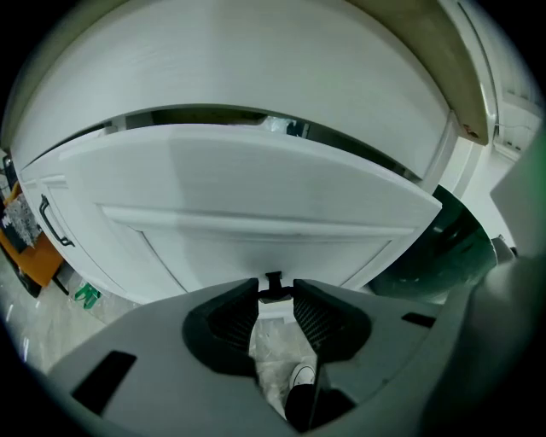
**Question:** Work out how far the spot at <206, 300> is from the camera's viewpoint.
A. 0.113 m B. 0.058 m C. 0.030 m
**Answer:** B.

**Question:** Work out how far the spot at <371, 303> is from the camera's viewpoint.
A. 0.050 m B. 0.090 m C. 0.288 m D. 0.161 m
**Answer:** A.

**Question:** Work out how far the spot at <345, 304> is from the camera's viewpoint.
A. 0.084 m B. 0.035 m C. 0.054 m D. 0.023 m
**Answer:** C.

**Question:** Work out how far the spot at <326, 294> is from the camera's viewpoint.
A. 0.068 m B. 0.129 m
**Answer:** A.

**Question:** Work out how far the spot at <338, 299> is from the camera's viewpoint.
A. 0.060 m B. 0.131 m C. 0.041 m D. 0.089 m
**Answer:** A.

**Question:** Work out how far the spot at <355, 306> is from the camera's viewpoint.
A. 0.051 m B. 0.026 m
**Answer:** A.

